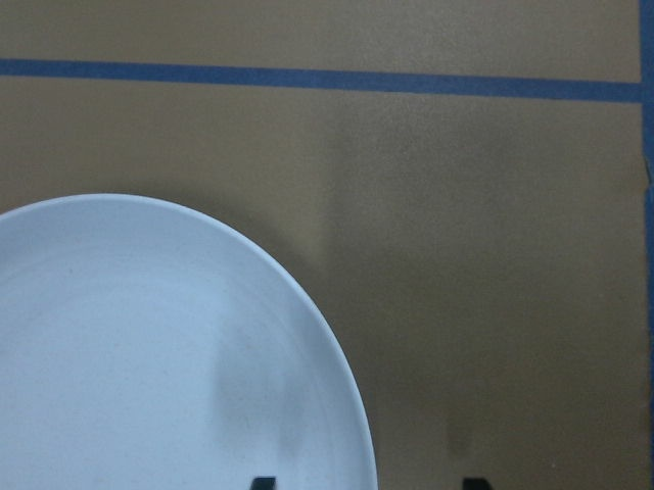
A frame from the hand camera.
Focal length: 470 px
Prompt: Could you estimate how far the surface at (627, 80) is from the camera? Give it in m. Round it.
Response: Approximately 0.21 metres.

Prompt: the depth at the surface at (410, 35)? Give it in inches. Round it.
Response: Approximately 9 inches.

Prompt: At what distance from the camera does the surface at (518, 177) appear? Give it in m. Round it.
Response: Approximately 0.21 metres.

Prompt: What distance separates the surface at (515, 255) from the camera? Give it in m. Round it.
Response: Approximately 0.20 metres.

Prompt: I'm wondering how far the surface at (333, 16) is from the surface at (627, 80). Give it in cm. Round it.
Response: Approximately 14 centimetres.

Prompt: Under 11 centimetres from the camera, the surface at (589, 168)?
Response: Nope.

